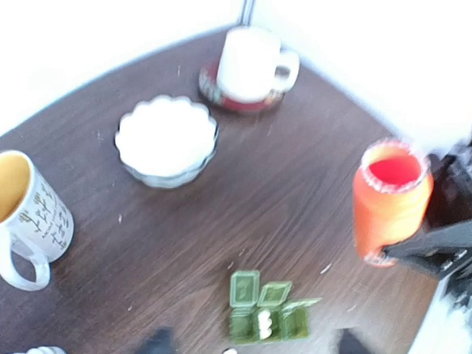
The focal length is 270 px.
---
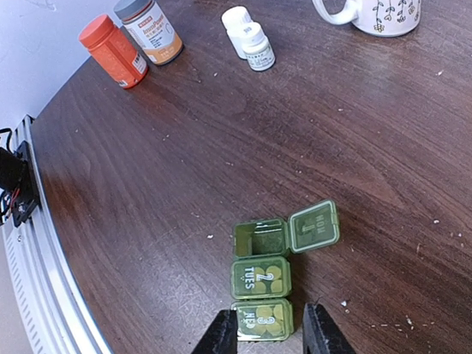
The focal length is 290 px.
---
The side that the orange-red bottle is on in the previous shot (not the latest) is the right.
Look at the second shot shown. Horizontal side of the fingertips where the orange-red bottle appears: left
